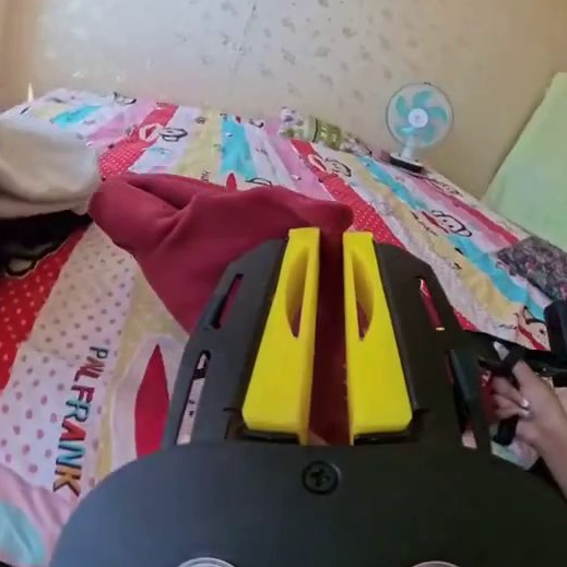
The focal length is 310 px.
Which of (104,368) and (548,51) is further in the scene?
(548,51)

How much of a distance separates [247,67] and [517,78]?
2.102 metres

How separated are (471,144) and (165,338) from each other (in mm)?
2492

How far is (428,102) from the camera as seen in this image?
1399 millimetres

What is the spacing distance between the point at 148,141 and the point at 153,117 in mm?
394

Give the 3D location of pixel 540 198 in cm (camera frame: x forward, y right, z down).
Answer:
(174.6, 194.0, -59.7)

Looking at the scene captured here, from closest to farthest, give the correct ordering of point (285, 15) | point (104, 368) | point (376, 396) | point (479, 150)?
point (376, 396) < point (104, 368) < point (285, 15) < point (479, 150)

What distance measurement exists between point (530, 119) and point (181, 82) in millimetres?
2756

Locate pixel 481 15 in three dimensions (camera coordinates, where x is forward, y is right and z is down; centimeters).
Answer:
(128.8, 130.5, -182.4)

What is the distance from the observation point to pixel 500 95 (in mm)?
1687

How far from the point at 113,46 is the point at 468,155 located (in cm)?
255.1

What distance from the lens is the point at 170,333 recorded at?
38.6cm

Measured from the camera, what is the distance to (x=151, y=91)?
4.683ft

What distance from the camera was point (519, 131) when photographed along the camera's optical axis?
1905 millimetres

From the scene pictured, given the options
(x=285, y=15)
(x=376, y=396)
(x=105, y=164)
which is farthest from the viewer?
(x=285, y=15)

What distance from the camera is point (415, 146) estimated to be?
1584mm

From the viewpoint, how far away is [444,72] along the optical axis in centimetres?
155.9

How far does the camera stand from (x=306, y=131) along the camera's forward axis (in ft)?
4.958

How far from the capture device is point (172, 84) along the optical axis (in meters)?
1.426

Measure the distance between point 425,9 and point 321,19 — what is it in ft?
2.333

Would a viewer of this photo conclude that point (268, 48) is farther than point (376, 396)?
Yes

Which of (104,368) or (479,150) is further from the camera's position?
(479,150)

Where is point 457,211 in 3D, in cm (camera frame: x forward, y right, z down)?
(117.6, 75.4, -30.2)
